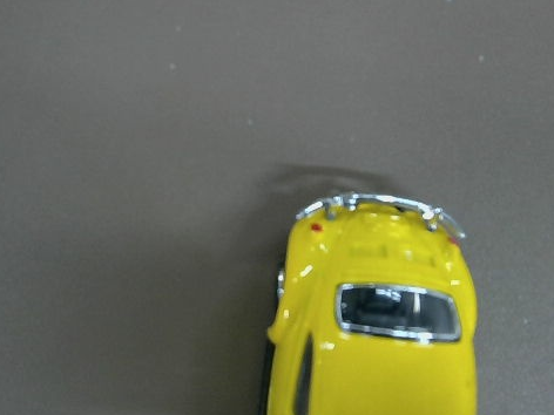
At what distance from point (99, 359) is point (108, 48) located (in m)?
0.081

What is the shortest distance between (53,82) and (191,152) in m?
0.039

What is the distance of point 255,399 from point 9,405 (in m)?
0.065

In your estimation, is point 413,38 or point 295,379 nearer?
point 295,379

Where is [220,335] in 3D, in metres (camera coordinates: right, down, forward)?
(-0.015, 0.034, 0.144)

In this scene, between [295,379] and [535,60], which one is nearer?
[295,379]

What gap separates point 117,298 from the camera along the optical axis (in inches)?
5.52

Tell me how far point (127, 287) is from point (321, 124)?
0.066 m

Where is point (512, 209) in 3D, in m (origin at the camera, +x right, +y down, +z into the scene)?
(0.063, 0.000, 0.150)

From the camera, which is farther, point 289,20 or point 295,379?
point 289,20

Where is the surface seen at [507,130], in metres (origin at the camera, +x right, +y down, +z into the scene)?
(0.062, -0.021, 0.148)

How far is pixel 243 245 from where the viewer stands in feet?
0.468

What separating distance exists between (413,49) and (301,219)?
55mm

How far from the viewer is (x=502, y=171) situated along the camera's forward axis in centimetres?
14.9

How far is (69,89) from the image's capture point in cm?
13.6

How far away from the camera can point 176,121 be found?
13.9 cm

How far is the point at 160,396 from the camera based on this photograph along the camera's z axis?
0.469 ft

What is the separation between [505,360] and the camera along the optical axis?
0.152 metres

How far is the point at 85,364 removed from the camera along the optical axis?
0.140 meters

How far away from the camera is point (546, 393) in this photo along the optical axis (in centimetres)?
15.4

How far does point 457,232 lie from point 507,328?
0.031 metres
